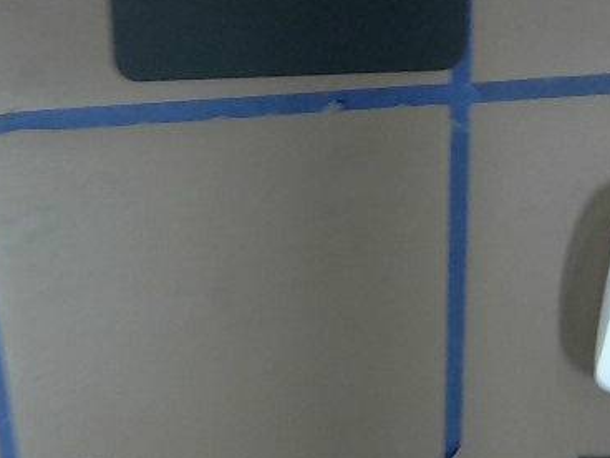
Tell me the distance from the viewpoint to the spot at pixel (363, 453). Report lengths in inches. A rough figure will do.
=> 17 in.
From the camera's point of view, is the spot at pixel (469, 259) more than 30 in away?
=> No.
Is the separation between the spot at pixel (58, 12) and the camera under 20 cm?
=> No.
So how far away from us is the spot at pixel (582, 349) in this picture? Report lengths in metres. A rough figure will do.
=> 0.41 m.
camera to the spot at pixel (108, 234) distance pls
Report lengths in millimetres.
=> 374 mm.
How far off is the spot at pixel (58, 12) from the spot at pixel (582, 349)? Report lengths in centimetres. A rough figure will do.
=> 31 cm.
